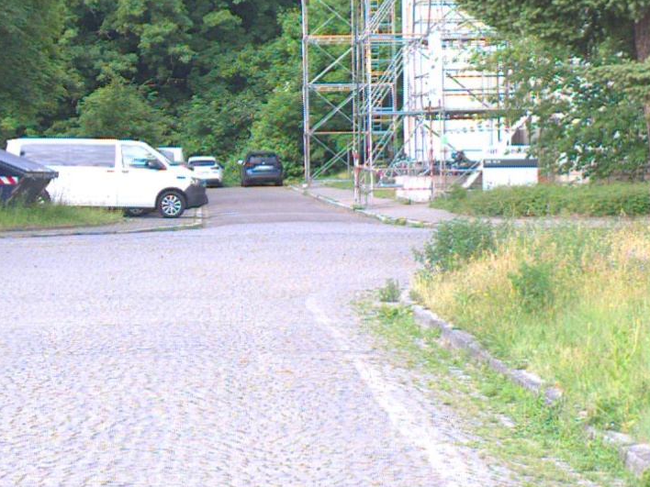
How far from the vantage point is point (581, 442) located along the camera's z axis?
16.8 meters

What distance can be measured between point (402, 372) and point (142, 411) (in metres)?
3.98

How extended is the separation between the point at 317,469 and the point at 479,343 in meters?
10.7

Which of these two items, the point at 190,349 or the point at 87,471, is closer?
the point at 87,471

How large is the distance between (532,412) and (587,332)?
9.70ft

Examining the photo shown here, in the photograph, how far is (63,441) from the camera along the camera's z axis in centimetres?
1578

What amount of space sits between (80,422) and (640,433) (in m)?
3.06

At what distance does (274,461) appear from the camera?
1490cm

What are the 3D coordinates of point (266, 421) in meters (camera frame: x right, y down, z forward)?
(-0.32, 0.97, 17.22)

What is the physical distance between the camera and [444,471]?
14.5 m

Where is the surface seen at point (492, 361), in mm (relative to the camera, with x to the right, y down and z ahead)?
(1218, 857, 22939)

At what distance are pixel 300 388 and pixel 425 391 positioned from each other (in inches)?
31.8

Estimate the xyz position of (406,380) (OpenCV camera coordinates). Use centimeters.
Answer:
(54, 90, 2079)

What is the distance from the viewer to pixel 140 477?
14.3m

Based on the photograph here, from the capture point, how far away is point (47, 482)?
1391 cm

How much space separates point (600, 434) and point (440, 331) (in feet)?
31.3

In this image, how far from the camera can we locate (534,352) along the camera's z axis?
22.2 m

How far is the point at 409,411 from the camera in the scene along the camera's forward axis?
60.1 feet

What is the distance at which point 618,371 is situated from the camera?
1814cm
